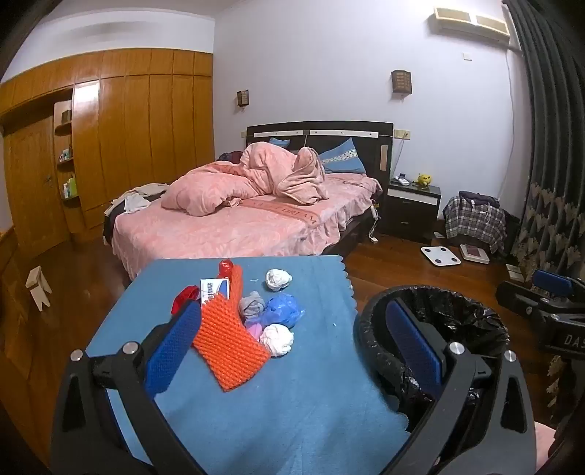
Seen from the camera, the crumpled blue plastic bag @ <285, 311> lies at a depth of 15.1 in.
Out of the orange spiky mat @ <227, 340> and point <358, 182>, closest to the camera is the orange spiky mat @ <227, 340>.
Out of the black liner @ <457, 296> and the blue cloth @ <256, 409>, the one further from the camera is the black liner.
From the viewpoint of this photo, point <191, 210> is 43.6 in away.
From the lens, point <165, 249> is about 30.5 in away.
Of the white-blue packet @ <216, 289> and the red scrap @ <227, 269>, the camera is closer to the white-blue packet.
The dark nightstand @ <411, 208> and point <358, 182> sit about 20.3 in from each other.
